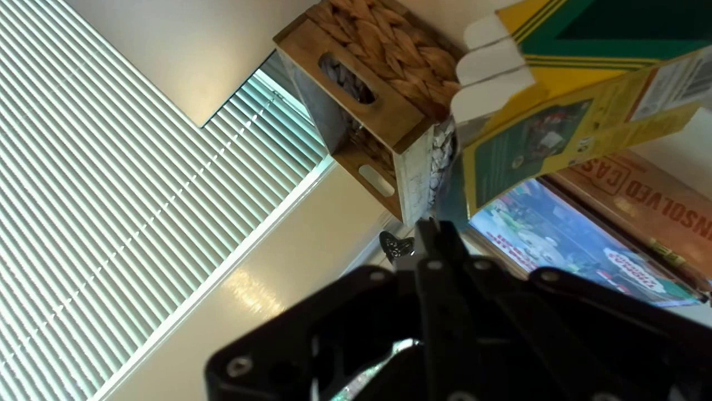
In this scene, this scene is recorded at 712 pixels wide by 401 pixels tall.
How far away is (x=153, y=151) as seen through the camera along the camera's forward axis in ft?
2.785

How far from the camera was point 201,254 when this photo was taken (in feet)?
2.517

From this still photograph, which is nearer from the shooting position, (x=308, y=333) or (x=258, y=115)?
(x=308, y=333)

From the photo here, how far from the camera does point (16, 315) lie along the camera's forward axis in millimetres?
779

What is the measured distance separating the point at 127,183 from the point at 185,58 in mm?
363

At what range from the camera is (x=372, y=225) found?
2.370 feet

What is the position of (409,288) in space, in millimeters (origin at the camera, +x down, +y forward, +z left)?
(26, 123, -15)

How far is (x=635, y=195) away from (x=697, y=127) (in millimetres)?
70

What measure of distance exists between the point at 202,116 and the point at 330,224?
0.283 metres

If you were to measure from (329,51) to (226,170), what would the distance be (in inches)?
18.52

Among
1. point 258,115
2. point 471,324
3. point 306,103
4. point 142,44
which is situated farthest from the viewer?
point 258,115

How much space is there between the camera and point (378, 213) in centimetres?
72.6

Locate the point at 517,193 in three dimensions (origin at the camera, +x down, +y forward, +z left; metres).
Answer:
(-0.009, 0.427, -0.166)

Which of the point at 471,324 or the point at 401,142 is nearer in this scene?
the point at 471,324

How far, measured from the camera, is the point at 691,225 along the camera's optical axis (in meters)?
0.317

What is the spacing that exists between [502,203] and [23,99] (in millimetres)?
1064

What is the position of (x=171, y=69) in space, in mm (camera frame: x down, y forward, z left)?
(-198, 609, 280)

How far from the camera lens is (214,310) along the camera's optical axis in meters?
0.712

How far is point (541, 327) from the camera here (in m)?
0.091

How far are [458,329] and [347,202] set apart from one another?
65.2cm

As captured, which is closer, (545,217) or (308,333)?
(308,333)

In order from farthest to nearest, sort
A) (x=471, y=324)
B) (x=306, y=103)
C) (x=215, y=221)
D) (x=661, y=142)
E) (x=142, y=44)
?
(x=215, y=221) > (x=142, y=44) > (x=306, y=103) > (x=661, y=142) > (x=471, y=324)

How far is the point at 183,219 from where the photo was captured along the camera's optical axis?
2.605 ft
